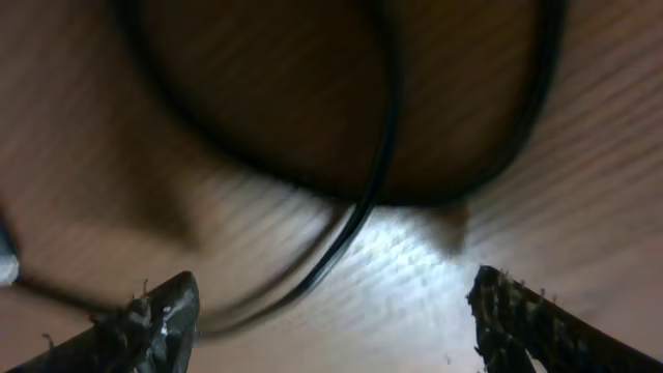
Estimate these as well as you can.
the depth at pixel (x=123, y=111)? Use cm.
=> 9.0
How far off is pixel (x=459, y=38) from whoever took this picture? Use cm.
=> 8.1
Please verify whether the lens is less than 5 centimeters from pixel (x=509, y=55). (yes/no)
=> no
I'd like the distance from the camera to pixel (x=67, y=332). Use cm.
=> 12.4
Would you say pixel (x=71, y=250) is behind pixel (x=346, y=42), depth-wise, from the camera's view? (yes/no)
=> yes
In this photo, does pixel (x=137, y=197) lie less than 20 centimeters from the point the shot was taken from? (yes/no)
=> yes
